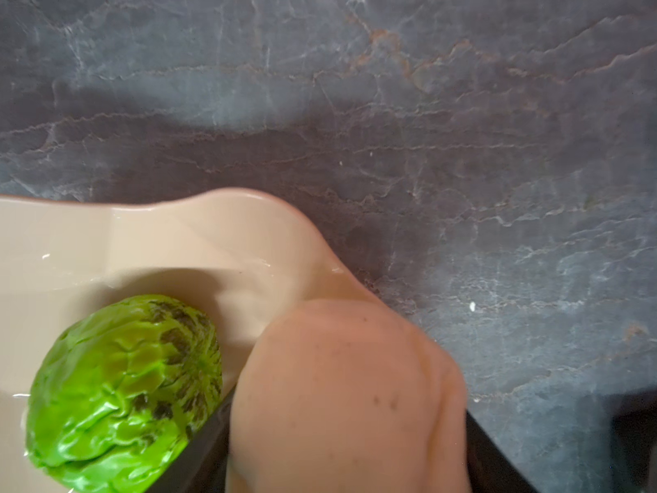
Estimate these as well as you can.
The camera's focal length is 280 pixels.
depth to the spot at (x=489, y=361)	188 millimeters
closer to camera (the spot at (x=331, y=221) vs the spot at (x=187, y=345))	the spot at (x=187, y=345)
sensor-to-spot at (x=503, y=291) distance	181 millimeters
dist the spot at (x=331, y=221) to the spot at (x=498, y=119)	115 millimeters
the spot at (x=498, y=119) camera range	161 millimeters
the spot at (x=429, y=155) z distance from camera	160 millimeters
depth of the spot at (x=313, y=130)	151 millimeters
